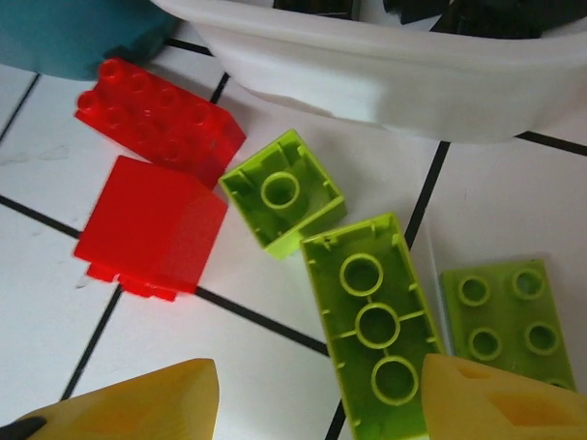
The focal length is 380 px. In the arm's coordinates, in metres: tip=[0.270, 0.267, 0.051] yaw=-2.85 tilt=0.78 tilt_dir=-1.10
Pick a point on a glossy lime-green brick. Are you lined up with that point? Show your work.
Glossy lime-green brick: pixel (372, 307)
Where the gripper would land, going straight down: (328, 373)
Offset right in the picture ≈ 0.014 m
Offset up in the picture ≈ 0.019 m
Picture right, in the arm's axes = (cos(yaw), sin(yaw)) = (cos(-2.85), sin(-2.85)) = (-0.958, -0.287)
Picture up, in the arm's axes = (-sin(yaw), cos(yaw)) = (0.287, -0.958)
Move = offset right · picture right + offset up · picture up = 0.014 · (-0.958, -0.287) + 0.019 · (0.287, -0.958) = (-0.008, -0.022) m
Goal = tip + move = (0.270, 0.267) + (-0.008, -0.022) = (0.262, 0.245) m
Length of the move = √((-0.008)² + (-0.022)²) = 0.023 m
Lined up (within 0.02 m)? 0.023 ≥ 0.02, so no
